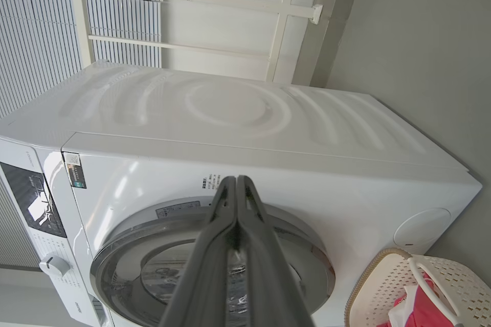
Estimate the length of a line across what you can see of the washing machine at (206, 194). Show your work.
Physical size ≈ 82.5 cm
Opposite edges: (9, 194), (475, 194)
Apparent size = 475 - 9 = 466 px
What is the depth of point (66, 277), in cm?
56.5
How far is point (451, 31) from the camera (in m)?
0.531
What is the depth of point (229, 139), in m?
0.435
